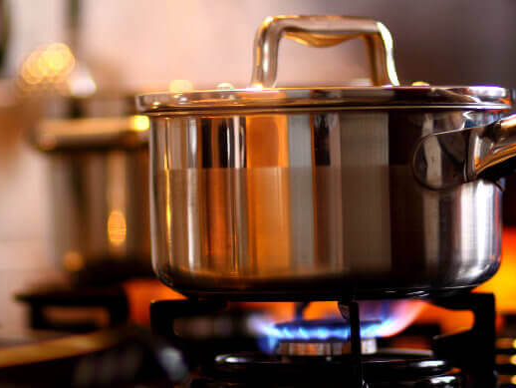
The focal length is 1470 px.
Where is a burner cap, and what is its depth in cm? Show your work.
Location: (324, 347)
Opposite edges: (278, 348), (377, 346)
Size in the image = √((377 - 278)² + (348 - 346)²) = 99 px
True size ≈ 4.7 cm
Depth = focal length × true size / size in the image = 1470 × 4.7 / 99 = 69.8 cm
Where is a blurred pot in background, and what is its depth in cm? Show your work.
Location: (98, 187)
Opposite edges: (88, 97), (108, 280)
Size in the image = √((108 - 88)² + (280 - 97)²) = 184 px
True size ≈ 14.1 cm
Depth = focal length × true size / size in the image = 1470 × 14.1 / 184 = 112.6 cm
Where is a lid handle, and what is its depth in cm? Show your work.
Location: (322, 39)
Opposite edges: (256, 43), (391, 45)
Size in the image = √((391 - 256)² + (45 - 43)²) = 135 px
True size ≈ 6.4 cm
Depth = focal length × true size / size in the image = 1470 × 6.4 / 135 = 69.7 cm
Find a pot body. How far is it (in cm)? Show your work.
Location: (315, 207)
Opposite edges: (150, 198), (500, 216)
Size in the image = √((500 - 150)² + (216 - 198)²) = 350 px
True size ≈ 15.7 cm
Depth = focal length × true size / size in the image = 1470 × 15.7 / 350 = 65.9 cm
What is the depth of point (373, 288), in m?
0.656
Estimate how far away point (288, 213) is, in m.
0.651
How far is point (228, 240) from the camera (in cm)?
66.1
